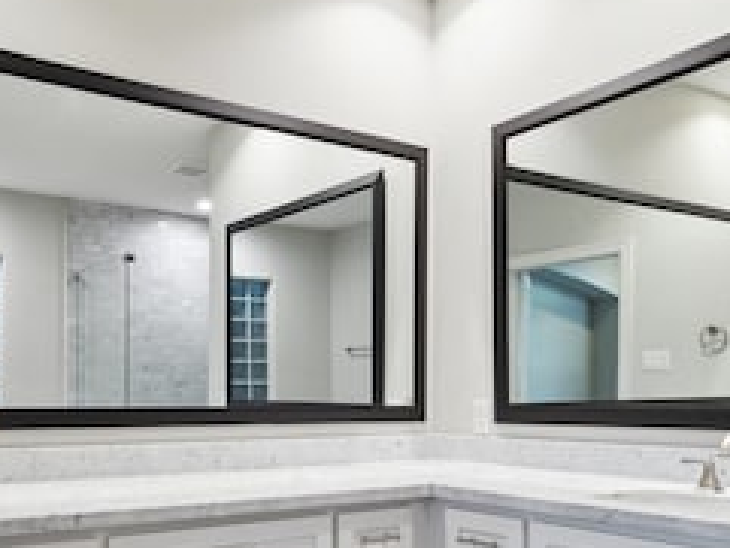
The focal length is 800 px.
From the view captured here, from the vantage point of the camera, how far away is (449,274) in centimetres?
310

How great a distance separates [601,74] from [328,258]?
1.02 m

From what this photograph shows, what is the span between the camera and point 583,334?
2.67 meters

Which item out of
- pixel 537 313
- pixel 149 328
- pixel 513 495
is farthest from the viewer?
pixel 537 313

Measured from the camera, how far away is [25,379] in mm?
2098

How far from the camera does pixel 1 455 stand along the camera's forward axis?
2013mm

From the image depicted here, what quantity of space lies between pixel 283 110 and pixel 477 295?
3.09 feet

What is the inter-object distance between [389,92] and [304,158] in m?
0.50

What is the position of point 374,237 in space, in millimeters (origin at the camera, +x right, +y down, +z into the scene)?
(12, -111, 3027)

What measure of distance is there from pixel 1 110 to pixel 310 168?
1.06 m

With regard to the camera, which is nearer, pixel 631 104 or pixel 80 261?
pixel 80 261

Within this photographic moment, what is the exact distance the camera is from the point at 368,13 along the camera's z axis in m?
3.15

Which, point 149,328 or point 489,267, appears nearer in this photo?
point 149,328

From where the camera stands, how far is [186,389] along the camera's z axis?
2.41m

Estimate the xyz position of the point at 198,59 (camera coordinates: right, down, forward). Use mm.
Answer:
(-549, -662, 2641)

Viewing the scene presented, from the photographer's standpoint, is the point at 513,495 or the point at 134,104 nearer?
the point at 513,495

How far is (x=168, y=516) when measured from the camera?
1715 mm

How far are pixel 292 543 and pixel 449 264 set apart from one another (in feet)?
4.67

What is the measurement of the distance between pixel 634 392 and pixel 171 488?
142cm

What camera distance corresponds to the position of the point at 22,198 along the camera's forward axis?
217 cm

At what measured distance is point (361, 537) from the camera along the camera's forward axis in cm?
212

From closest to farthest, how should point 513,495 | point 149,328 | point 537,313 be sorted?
point 513,495
point 149,328
point 537,313

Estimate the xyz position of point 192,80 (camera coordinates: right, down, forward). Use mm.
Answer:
(-563, -593, 2610)
